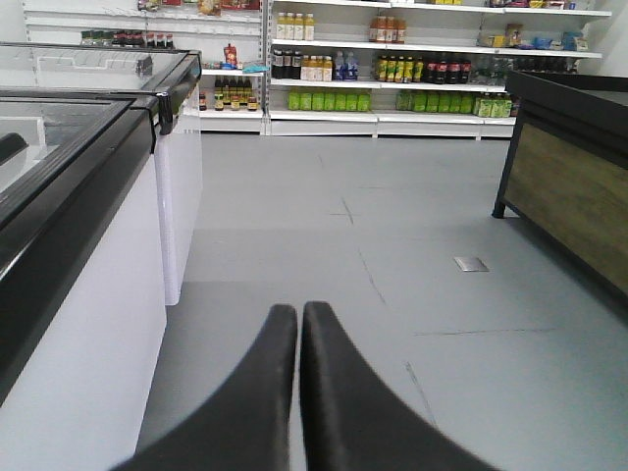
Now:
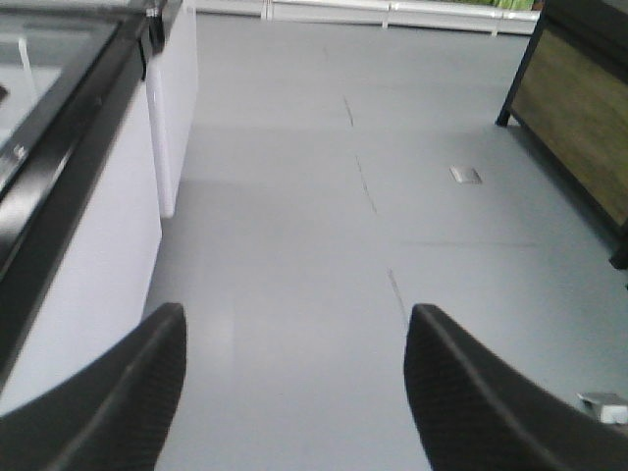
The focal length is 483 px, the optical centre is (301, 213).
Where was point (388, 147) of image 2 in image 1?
[389, 241]
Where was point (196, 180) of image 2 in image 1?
[199, 281]
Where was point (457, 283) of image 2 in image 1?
[479, 369]
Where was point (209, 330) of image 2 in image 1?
hidden
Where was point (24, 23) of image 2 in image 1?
[41, 107]
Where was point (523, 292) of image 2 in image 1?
[550, 376]
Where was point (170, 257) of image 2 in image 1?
[172, 356]
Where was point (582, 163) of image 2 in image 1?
[585, 243]
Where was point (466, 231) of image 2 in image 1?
[479, 316]
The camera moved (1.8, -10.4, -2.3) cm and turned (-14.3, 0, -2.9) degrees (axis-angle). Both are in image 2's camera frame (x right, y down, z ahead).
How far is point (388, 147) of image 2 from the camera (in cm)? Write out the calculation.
Match in image 1: (389, 241)
Lens distortion: small
With the camera's turn undone = (389, 241) rotated by (14.3, 0, 2.9) degrees = (392, 124)
Shift in y = 124 - 147 = -23 px
Pixels from centre = 124 - 213 = -89 px
Depth = (focal length · move down - pixels from centre · move ahead) / shift = (483 · (-10.4) - (-89) · (-2.3)) / (-23) = (-5023.2 - 204.7) / (-23) = -5227.9 / (-23) = 227.3 cm
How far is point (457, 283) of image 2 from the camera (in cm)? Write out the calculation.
Match in image 1: (479, 369)
Lens distortion: small
With the camera's turn undone = (479, 369) rotated by (14.3, 0, 2.9) degrees = (466, 252)
Shift in y = 252 - 283 = -31 px
Pixels from centre = 252 - 213 = 39 px
Depth = (focal length · move down - pixels from centre · move ahead) / shift = (483 · (-10.4) - 39 · (-2.3)) / (-31) = (-5023.2 - (-89.7)) / (-31) = -4933.5 / (-31) = 159.1 cm
